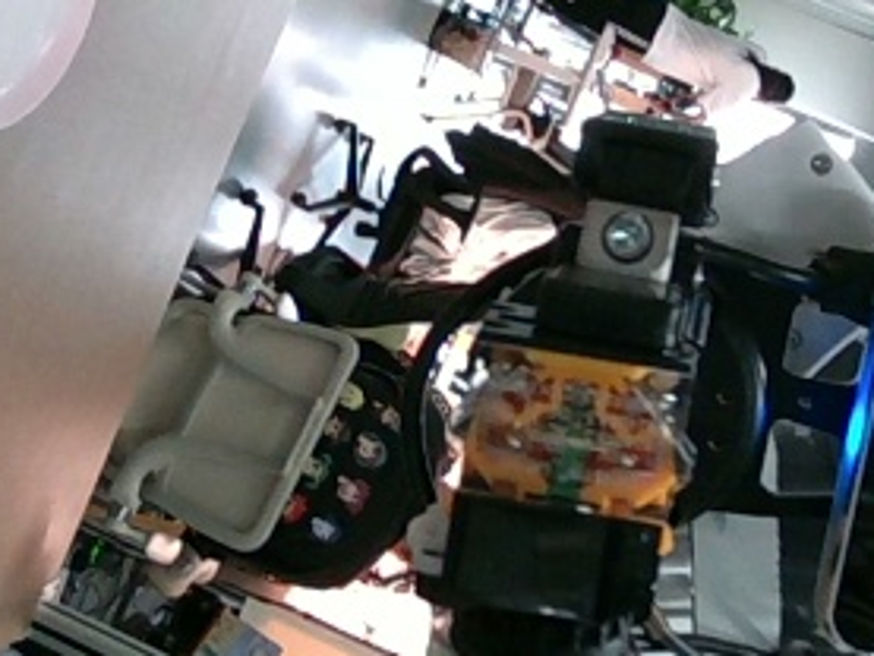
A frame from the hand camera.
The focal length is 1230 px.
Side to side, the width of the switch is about 0.039 m.
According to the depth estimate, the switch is 0.328 m from the camera.
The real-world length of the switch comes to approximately 0.059 m.
